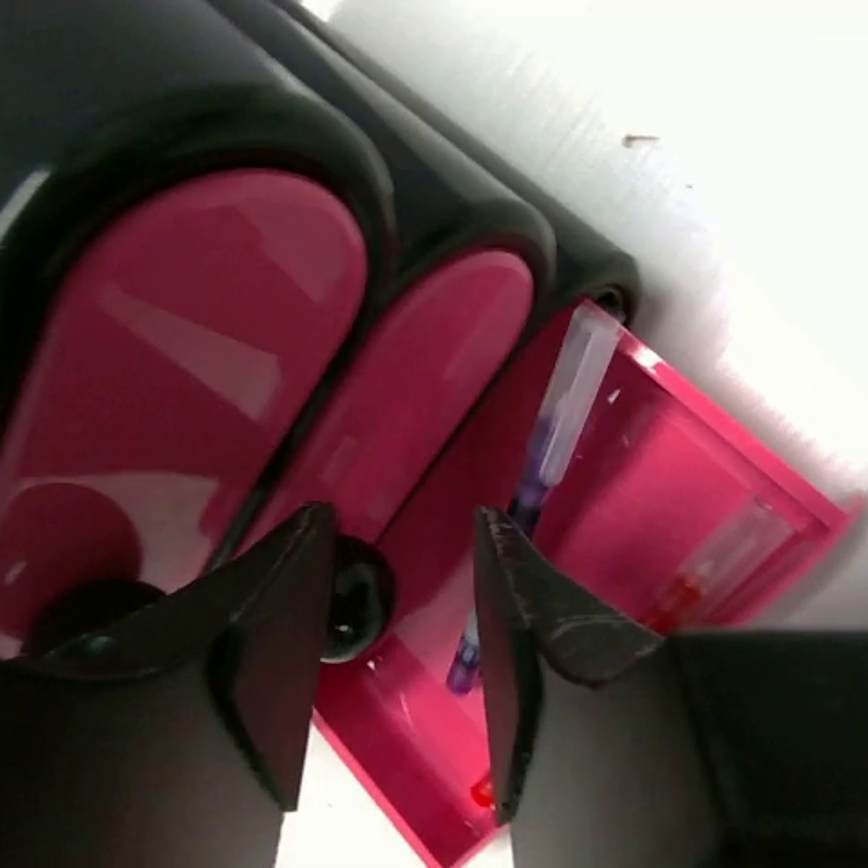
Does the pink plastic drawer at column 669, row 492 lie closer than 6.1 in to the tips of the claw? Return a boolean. True
